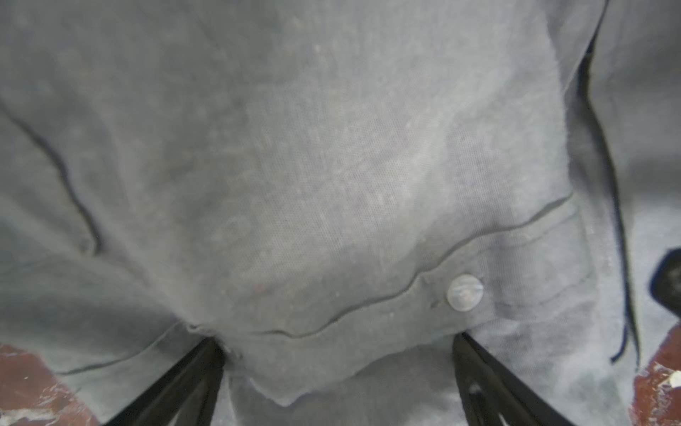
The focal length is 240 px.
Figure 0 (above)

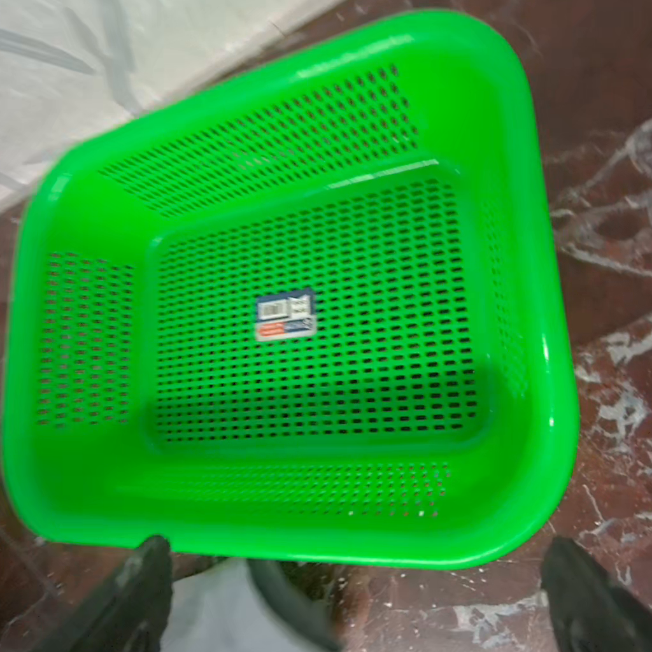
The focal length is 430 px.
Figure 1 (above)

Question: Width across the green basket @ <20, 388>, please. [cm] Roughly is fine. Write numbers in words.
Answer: Twenty-seven centimetres.

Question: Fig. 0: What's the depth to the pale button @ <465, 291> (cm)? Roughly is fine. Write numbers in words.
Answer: Eight centimetres.

